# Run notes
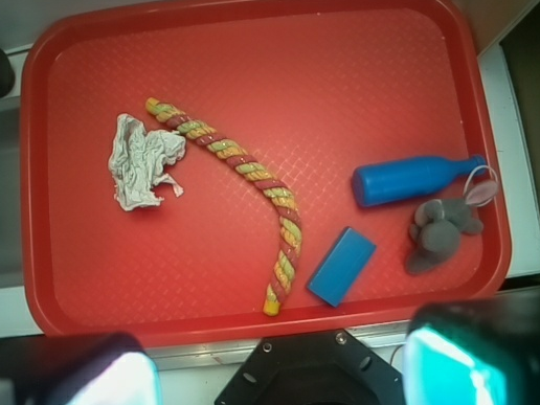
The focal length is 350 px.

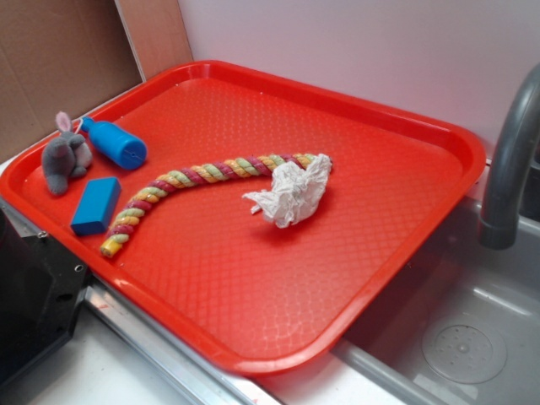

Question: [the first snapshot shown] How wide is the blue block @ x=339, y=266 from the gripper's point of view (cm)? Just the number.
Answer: 3.2

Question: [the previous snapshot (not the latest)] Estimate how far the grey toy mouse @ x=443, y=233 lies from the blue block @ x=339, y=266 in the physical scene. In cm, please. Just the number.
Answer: 8.5

